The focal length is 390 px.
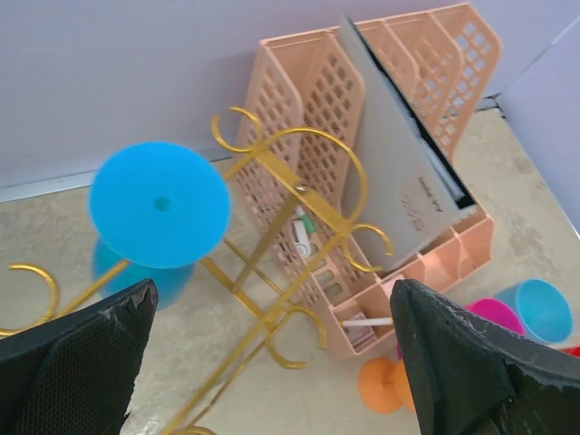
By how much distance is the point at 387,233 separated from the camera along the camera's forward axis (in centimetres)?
47.2

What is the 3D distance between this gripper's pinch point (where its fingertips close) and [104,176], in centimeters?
12.4

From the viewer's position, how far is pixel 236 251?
1.875 feet

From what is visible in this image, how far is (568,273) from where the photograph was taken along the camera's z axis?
72.8cm

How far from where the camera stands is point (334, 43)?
1.366 feet

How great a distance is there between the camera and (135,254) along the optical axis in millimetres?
203

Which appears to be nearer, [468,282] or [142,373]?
[142,373]

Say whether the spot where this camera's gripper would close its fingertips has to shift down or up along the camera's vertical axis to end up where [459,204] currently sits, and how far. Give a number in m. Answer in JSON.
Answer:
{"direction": "up", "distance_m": 0.038}

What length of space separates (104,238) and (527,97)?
3.160 feet

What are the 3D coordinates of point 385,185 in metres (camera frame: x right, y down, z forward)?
(0.106, -0.036, 0.429)

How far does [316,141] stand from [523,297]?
1.143 feet

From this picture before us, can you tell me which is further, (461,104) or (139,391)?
(461,104)

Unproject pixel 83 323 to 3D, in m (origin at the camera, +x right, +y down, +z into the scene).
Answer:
(-0.051, 0.026, 0.097)

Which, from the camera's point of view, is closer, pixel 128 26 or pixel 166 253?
pixel 166 253

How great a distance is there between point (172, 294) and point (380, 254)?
291mm

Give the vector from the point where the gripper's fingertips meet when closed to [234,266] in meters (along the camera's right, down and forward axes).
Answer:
(-0.078, 0.045, 0.421)

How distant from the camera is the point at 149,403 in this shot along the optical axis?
1.544 feet

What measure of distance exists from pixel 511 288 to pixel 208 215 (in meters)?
0.434

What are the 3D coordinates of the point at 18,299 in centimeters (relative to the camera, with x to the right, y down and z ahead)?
(-33.3, 10.0, 48.3)

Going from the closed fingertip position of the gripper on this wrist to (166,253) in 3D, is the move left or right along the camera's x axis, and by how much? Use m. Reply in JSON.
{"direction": "left", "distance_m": 0.063}

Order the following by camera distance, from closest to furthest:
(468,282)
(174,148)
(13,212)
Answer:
(174,148)
(13,212)
(468,282)

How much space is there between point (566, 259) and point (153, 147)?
81.9cm

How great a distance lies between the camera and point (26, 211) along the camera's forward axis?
20.82 inches

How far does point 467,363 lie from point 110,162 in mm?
198

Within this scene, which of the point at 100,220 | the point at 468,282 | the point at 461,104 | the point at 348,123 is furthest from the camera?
the point at 468,282

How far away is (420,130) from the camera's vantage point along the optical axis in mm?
353

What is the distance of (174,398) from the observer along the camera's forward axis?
480 millimetres
